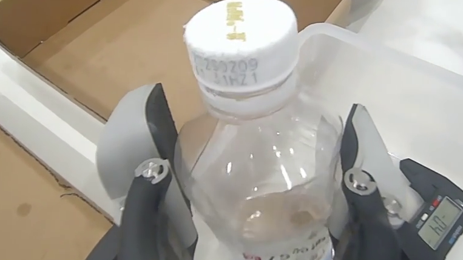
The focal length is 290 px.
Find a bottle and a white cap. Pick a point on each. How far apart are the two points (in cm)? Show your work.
Bottle: at (256, 163), depth ≈ 10.2 cm
White cap: at (243, 46), depth ≈ 8.2 cm
Difference in the image plane ≈ 3.7 cm
Depth difference = 10.2 - 8.2 = 2.0 cm
Straight-line distance = √(difference in the image plane² + depth difference²) = √(3.7² + 2.0²) = 4.2 cm
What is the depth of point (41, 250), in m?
0.216
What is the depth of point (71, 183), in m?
0.250
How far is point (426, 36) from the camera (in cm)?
33.0
